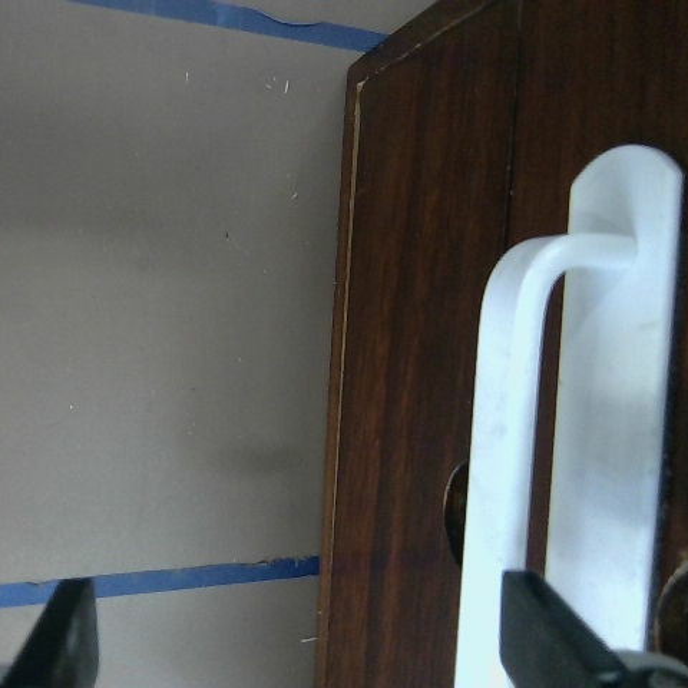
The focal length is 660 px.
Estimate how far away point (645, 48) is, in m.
0.151
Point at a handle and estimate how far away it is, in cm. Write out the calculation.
Pixel: (618, 250)
Edges: (475, 411), (662, 425)
Size in the image = √((662 − 475)² + (425 − 411)²) = 188 px
Actual size ≈ 3.9 cm
Depth = focal length × actual size / size in the image = 660 × 3.9 / 188 = 13.7 cm
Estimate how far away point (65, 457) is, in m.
0.277
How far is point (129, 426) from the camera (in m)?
0.284
